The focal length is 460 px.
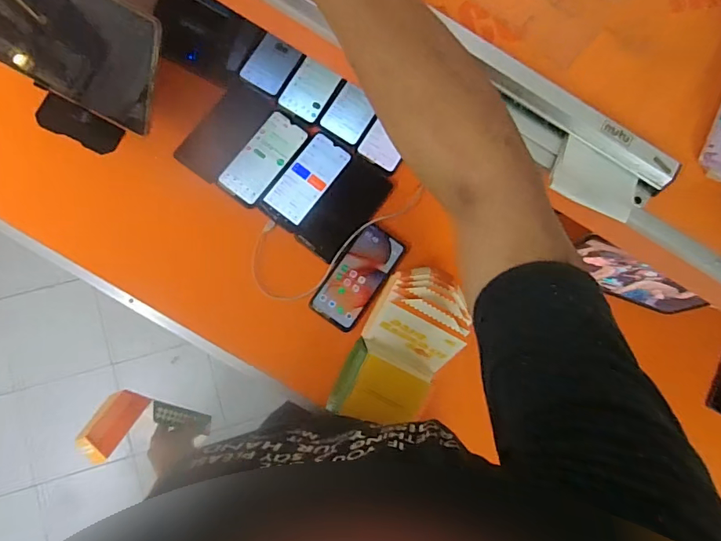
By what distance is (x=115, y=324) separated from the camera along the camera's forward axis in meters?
1.55

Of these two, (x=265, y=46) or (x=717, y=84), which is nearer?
(x=717, y=84)

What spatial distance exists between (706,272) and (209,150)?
0.68 metres

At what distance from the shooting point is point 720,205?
0.46 metres

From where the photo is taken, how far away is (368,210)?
2.478 ft

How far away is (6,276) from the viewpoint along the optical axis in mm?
1539

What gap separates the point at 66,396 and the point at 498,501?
1.71m

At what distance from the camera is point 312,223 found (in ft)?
2.47

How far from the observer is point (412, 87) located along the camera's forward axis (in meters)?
0.33

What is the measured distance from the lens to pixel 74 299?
5.090 ft

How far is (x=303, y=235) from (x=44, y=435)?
1410mm

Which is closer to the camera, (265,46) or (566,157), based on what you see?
(566,157)

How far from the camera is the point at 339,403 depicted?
598 mm

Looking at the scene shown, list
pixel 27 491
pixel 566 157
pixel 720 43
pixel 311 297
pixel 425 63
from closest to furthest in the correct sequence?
pixel 425 63
pixel 566 157
pixel 720 43
pixel 311 297
pixel 27 491

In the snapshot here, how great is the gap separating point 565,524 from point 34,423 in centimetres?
182.5

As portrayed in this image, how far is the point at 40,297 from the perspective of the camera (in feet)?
5.10

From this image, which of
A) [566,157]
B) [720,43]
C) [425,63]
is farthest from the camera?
[720,43]

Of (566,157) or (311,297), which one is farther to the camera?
(311,297)

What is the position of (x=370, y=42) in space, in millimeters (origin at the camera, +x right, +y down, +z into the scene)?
(7, -163, 333)

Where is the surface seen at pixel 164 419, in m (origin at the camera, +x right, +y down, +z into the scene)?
(-0.334, 0.254, 0.785)

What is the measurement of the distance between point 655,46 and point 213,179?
60.0cm

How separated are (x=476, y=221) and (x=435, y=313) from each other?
240mm

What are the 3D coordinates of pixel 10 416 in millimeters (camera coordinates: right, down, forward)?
(-1194, 498, 1572)
